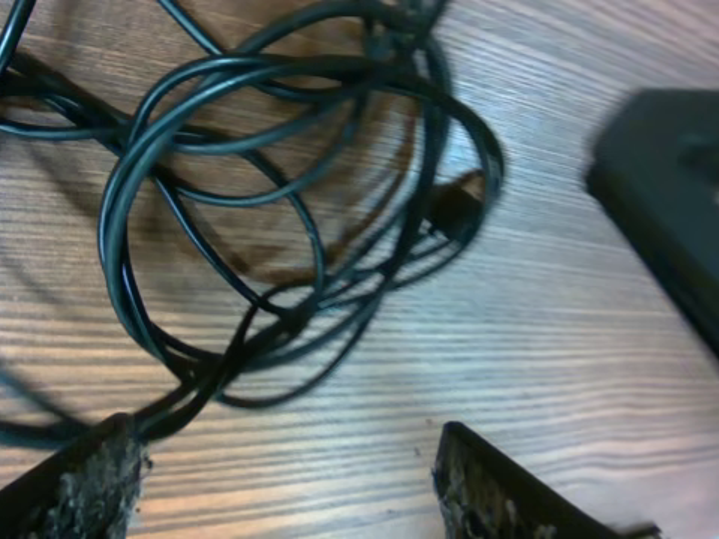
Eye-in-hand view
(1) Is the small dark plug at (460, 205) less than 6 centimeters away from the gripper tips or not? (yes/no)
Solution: No
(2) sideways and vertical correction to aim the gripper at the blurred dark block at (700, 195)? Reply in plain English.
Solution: Move 7.1 centimeters right and 4.7 centimeters up to align with the blurred dark block at (700, 195).
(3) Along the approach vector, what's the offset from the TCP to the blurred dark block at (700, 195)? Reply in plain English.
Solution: That'd be 1.0 centimeters.
